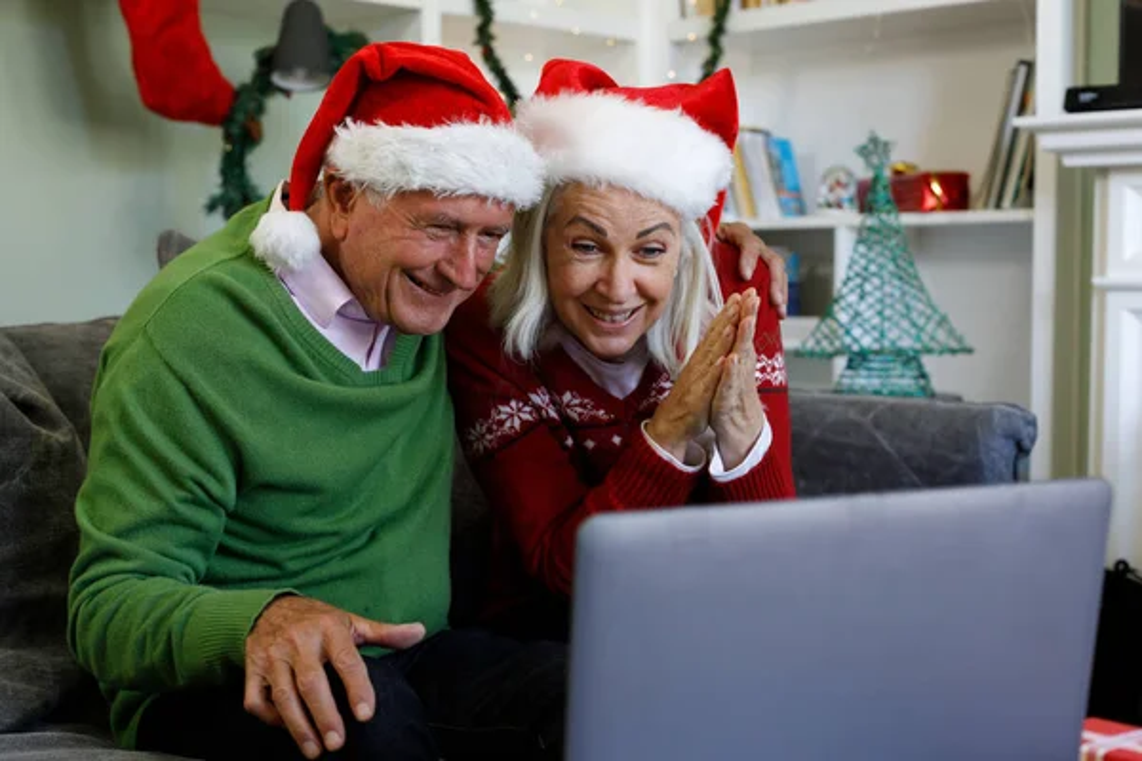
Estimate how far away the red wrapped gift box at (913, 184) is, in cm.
334.8
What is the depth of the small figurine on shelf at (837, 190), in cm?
354.9
